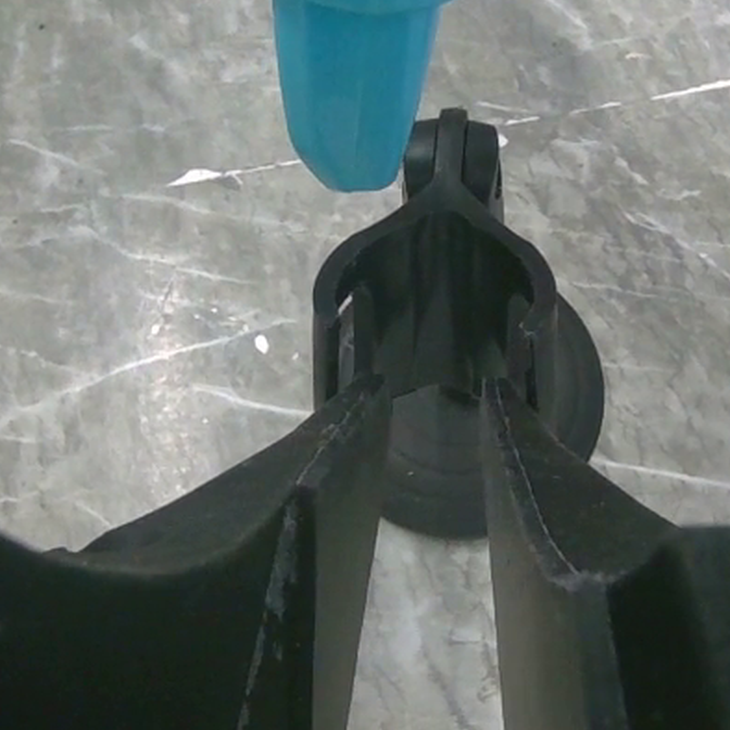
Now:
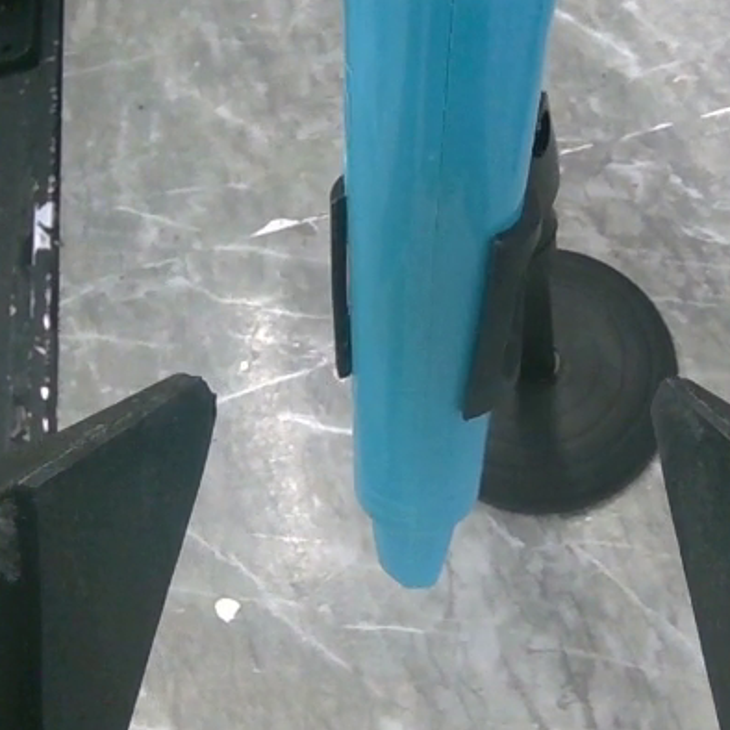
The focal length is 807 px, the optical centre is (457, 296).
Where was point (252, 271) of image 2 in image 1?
[167, 225]
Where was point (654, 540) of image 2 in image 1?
hidden
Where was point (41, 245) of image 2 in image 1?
out of view
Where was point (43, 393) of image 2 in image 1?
out of view
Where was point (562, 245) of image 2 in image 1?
[503, 222]
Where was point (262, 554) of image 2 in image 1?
hidden
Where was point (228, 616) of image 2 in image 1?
hidden
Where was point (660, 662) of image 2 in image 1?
hidden
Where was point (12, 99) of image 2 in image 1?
out of view
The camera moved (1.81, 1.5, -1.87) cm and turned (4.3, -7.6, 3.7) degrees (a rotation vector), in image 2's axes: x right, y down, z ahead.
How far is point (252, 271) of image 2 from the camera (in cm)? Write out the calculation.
In image 1: (167, 225)
Lens distortion: small
Without the rotation = (167, 225) rotated by (-4.3, 7.6, -3.7) degrees = (282, 302)
Shift in y = 302 - 271 = 31 px
Pixels from centre = 302 - 296 = 6 px
Depth = (focal length · move down - pixels from centre · move ahead) / shift = (807 · 1.5 - 6 · (-1.87)) / 31 = (1210.5 - (-11.22)) / 31 = 1221.72 / 31 = 39.4 cm
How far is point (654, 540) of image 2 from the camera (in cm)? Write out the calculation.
In image 1: hidden, so can't triangulate
Depth by eye ≈ 31.1 cm
